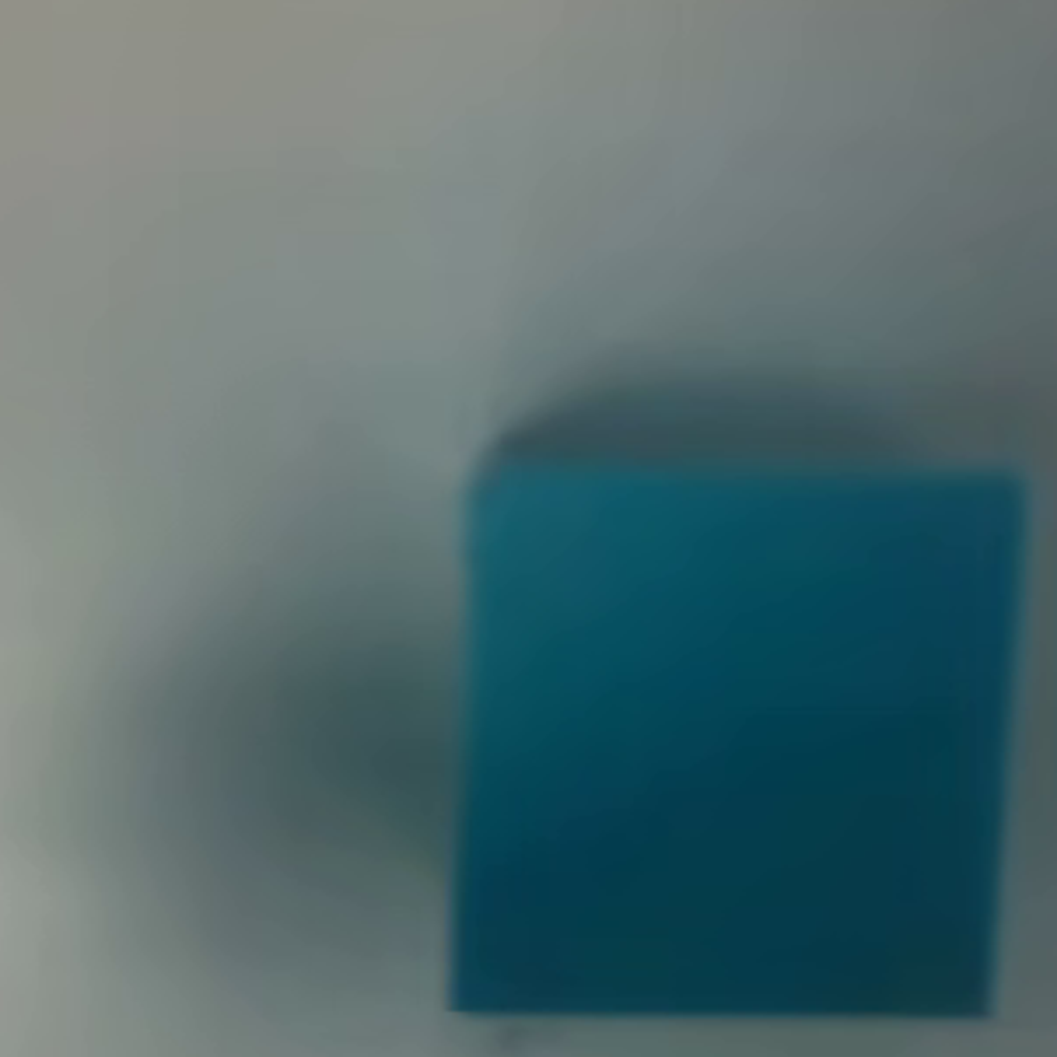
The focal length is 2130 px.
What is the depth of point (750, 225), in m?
0.18
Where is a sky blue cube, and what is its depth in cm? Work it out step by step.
Position in the image: (747, 670)
Edges: (731, 1012), (746, 466)
Size in the image = sqrt((746 - 731)^2 + (1012 - 466)^2) = 546 px
Physical size: about 3.8 cm
Depth = focal length * physical size / size in the image = 2130 * 3.8 / 546 = 14.8 cm
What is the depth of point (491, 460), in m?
0.18
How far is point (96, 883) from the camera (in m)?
0.18
